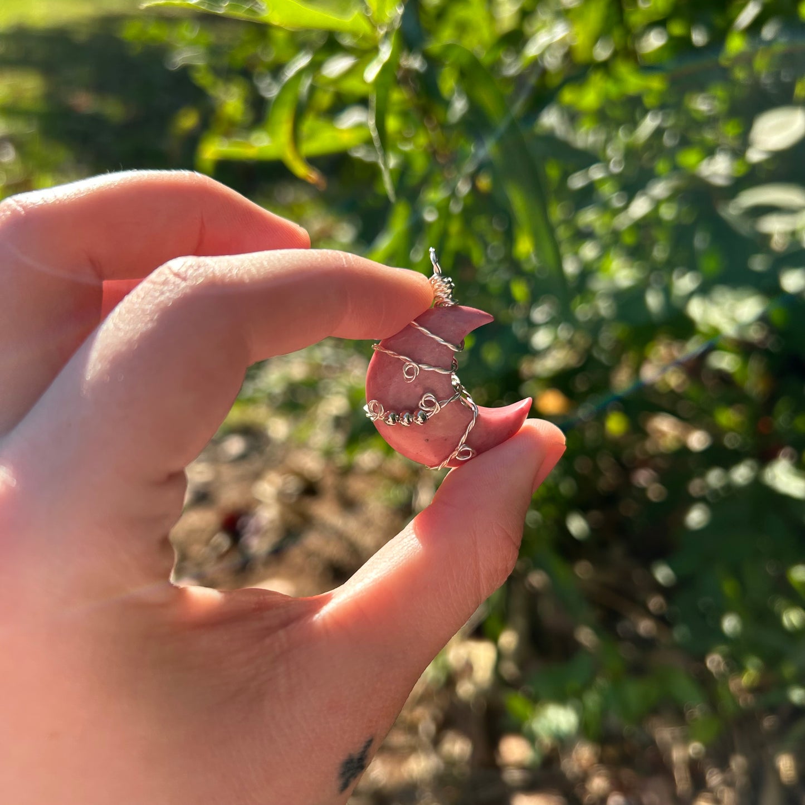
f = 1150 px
What's the end-to-end length of the green leaf at (511, 159)? Measure in centimetres.
Answer: roughly 9.0 cm
Quick one: depth of the green leaf at (511, 159)? Measure in centimetres.
Answer: roughly 36.6 cm
